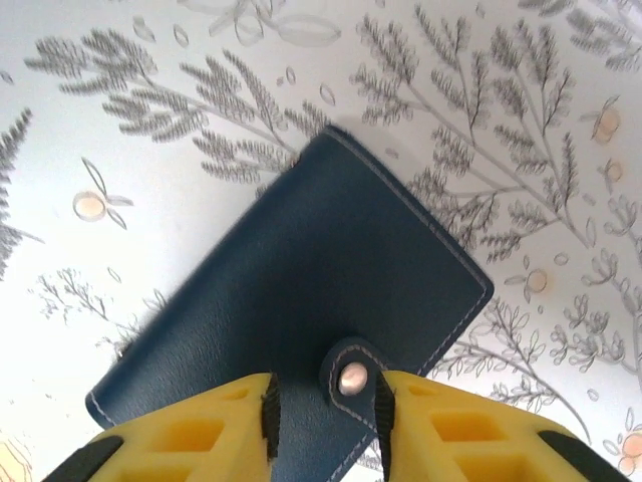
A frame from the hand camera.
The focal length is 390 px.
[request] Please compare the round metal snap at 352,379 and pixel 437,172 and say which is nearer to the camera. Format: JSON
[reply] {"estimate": "round metal snap at 352,379"}
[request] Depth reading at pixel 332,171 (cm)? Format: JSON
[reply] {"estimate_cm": 11.7}
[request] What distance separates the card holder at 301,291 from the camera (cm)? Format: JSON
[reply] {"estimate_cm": 11.7}
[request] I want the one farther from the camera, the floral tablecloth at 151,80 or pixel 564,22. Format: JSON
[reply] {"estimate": "pixel 564,22"}
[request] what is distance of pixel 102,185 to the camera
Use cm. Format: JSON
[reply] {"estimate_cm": 11.6}
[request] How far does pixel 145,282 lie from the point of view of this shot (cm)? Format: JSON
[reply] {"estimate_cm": 12.1}
